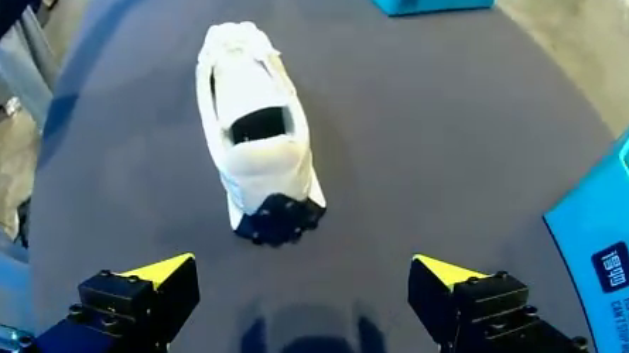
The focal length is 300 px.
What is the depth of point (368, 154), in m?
0.33
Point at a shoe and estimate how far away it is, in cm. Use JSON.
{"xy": [252, 115], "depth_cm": 26.2}
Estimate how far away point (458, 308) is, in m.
0.07
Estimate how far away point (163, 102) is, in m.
0.38
